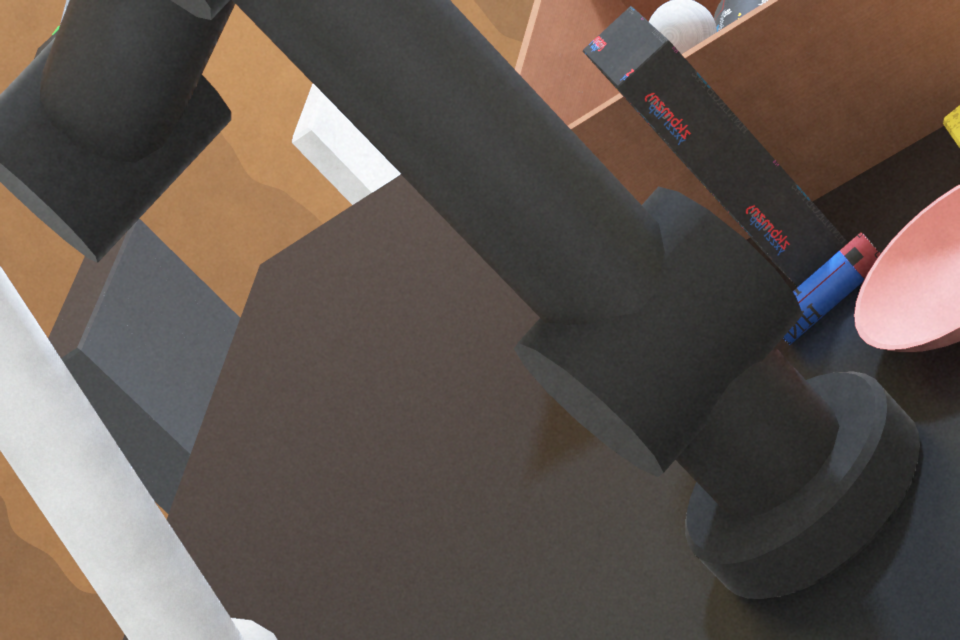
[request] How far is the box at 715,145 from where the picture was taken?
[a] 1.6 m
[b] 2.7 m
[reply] [a] 1.6 m
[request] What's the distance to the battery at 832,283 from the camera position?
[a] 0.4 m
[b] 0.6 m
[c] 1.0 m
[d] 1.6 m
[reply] [d] 1.6 m
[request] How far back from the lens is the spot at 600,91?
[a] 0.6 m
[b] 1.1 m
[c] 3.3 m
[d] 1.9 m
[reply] [d] 1.9 m
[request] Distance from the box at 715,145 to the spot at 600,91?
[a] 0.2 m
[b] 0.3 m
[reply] [b] 0.3 m
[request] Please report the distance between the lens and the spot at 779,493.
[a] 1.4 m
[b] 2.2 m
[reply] [a] 1.4 m
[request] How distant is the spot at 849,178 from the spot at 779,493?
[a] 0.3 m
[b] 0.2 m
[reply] [a] 0.3 m
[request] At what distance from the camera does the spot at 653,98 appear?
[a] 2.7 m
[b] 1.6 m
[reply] [b] 1.6 m
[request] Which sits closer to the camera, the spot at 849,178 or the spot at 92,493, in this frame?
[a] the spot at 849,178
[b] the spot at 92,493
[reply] [b] the spot at 92,493
